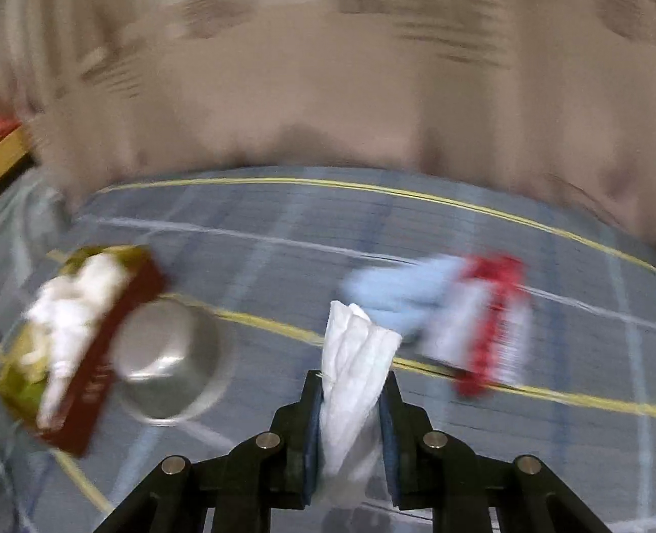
Operator: What's the distance to the plaid bedspread near 581,464 from the camera position (centimetres)? Return JSON.
Robot: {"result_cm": 13.6}
Operator: 9.1cm — is the steel bowl near 169,362 closer than that to the camera? Return JSON.
Robot: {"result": false}
Operator: Distance from camera: which is greater, the white cloth near 352,387 or the box near 98,362? Return JSON.
Robot: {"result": "box"}
Operator: Looking at this photo, what's the depth of the spot at pixel 342,327 (centimetres)? Return JSON.
Robot: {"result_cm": 11.3}
Operator: Less than 9.9cm between the lens and the blue cloth near 398,296? Return JSON.
Robot: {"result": false}
Operator: Check which of the spot at pixel 299,313 and the spot at pixel 170,116 is farther from the camera. Return JSON.
Robot: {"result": "spot at pixel 170,116"}
